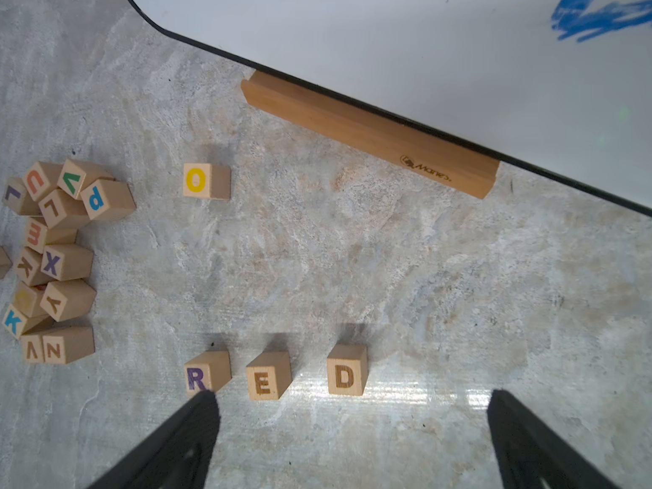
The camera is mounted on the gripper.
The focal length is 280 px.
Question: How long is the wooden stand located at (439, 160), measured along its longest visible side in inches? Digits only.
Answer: 7.5

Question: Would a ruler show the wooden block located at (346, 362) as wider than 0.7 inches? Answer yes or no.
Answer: yes

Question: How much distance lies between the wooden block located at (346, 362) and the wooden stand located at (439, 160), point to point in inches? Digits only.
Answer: 6.5

